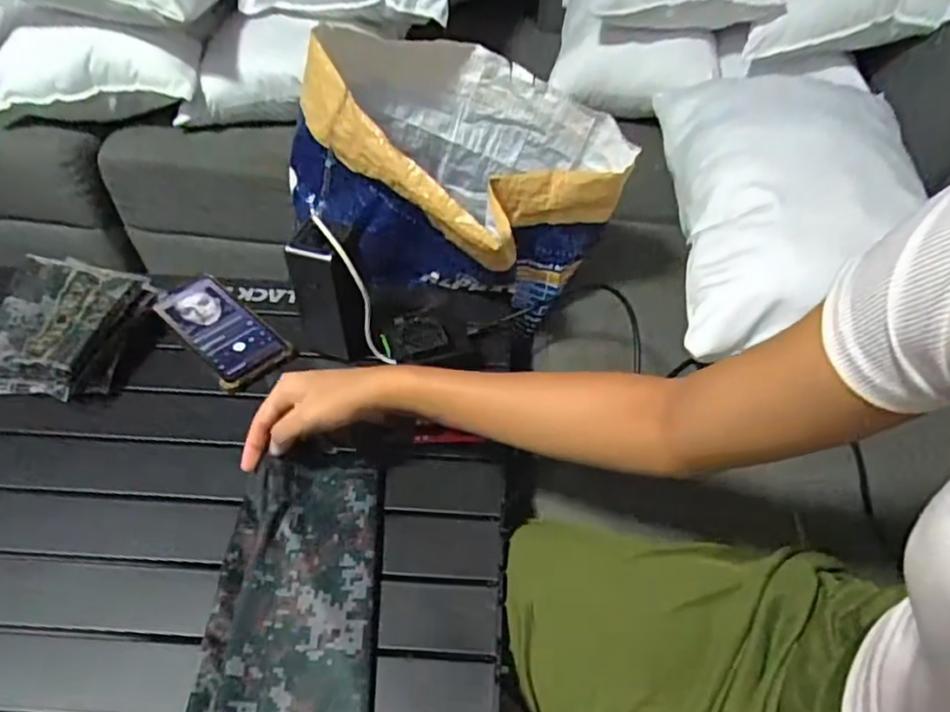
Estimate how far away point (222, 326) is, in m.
0.65
